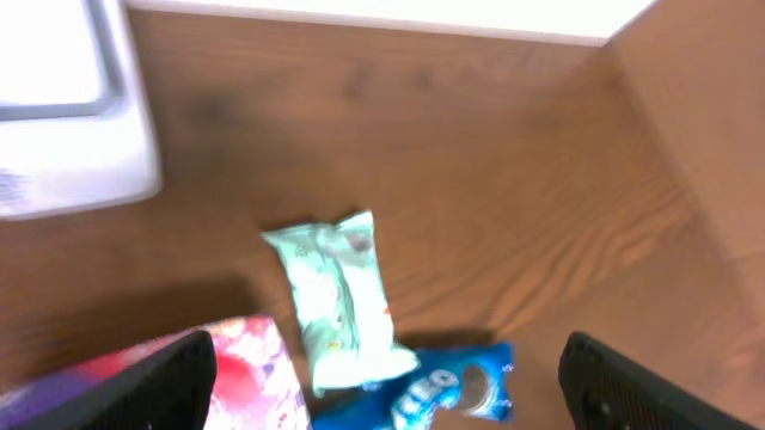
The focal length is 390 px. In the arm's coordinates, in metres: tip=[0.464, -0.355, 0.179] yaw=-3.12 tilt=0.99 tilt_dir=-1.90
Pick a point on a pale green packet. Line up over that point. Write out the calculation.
Pale green packet: at (328, 256)
Going straight down, the gripper lands at: (268, 375)
Error right in the picture ~ 0.032 m
Error up in the picture ~ 0.074 m
Picture right, in the arm's axes = (cos(yaw), sin(yaw)) = (cos(-3.12), sin(-3.12)) = (-1.000, -0.022)
Picture up, in the arm's axes = (-sin(yaw), cos(yaw)) = (0.022, -1.000)
Move = error right * picture right + error up * picture up = 0.032 * (-1.000, -0.022) + 0.074 * (0.022, -1.000) = (-0.030, -0.075) m
Goal = tip + move = (0.464, -0.355) + (-0.030, -0.075) = (0.434, -0.430) m
Distance to move = sqrt((-0.030)**2 + (-0.075)**2) = 0.081 m
Already lined up (within 0.02 m)? 0.081 >= 0.02, so no
